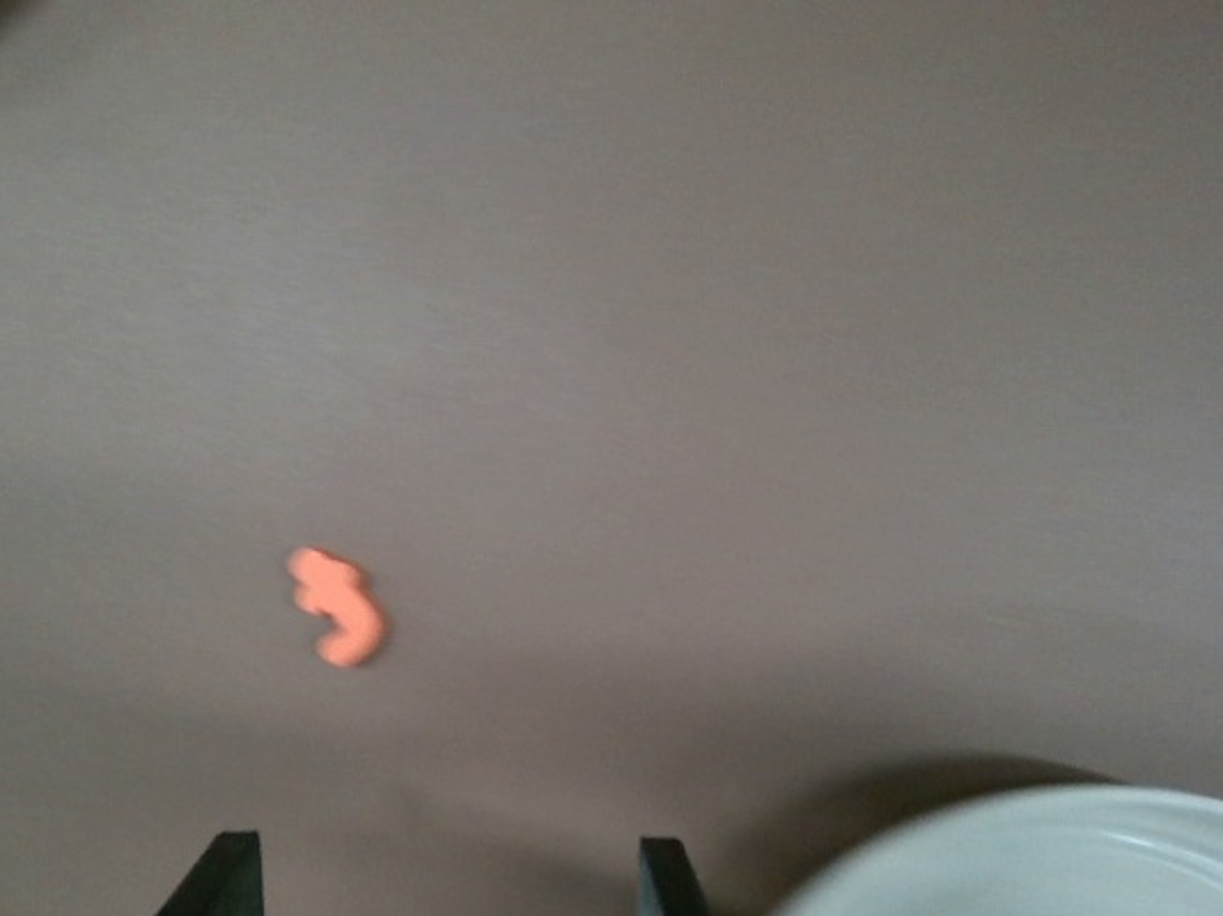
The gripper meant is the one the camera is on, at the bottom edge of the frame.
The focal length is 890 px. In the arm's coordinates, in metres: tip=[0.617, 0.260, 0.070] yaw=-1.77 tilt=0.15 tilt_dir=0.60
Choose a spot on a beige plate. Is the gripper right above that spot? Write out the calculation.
Beige plate: at (990, 896)
Going straight down, the gripper lands at: (500, 772)
Gap right in the image ≈ 0.124 m
Gap up in the image ≈ -0.029 m
Image right, in the arm's axes = (cos(yaw), sin(yaw)) = (cos(-1.77), sin(-1.77)) = (-0.198, -0.980)
Image up, in the arm's axes = (-sin(yaw), cos(yaw)) = (0.980, -0.198)
Move = gap right × image right + gap up × image up = 0.124 × (-0.198, -0.980) + (-0.029) × (0.980, -0.198) = (-0.053, -0.116) m
Target = tip + move = (0.617, 0.260) + (-0.053, -0.116) = (0.564, 0.144) m
Distance to move = √((-0.053)² + (-0.116)²) = 0.128 m
Lined up (within 0.02 m)? 0.128 ≥ 0.02, so no
